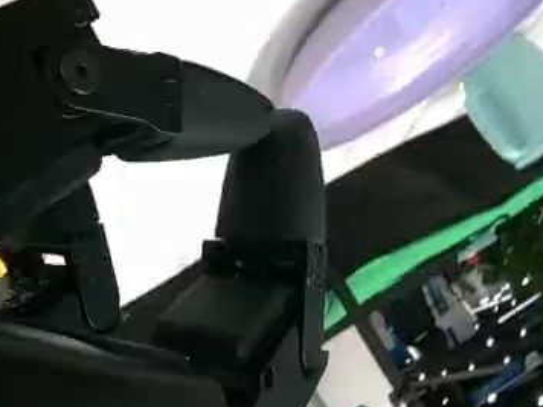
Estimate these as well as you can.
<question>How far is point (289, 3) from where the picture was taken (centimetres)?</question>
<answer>26.8</answer>
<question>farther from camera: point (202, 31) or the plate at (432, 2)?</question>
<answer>plate at (432, 2)</answer>
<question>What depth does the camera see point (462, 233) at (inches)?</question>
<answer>42.2</answer>
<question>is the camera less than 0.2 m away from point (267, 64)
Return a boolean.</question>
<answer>false</answer>
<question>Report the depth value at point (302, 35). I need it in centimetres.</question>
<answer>30.3</answer>
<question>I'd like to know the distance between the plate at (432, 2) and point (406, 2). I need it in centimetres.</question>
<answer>2.4</answer>
